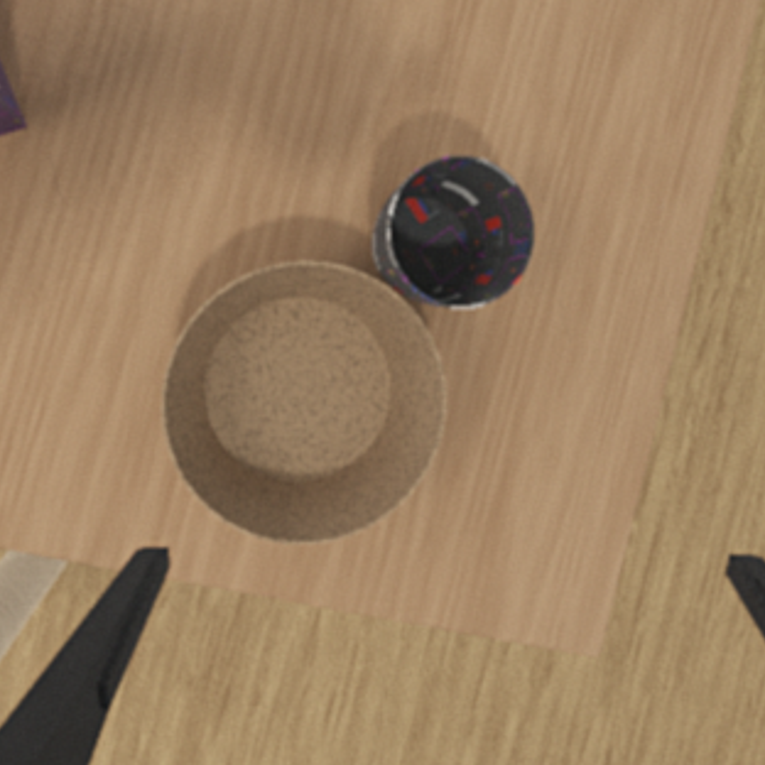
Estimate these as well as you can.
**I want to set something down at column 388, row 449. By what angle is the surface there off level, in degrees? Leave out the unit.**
75

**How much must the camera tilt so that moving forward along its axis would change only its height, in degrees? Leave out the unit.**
12

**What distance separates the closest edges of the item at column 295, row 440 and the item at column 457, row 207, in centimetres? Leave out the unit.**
0.5

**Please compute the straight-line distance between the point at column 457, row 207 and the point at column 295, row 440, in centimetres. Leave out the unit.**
20.1

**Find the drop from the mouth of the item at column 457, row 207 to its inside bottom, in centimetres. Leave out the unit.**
10.5

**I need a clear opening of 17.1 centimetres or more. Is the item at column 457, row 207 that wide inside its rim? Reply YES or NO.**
NO

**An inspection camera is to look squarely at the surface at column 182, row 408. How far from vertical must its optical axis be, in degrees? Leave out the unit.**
76

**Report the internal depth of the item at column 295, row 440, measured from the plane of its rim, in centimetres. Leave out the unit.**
7.5

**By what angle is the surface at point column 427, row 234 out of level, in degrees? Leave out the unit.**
0

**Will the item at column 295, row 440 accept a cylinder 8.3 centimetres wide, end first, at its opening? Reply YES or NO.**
YES

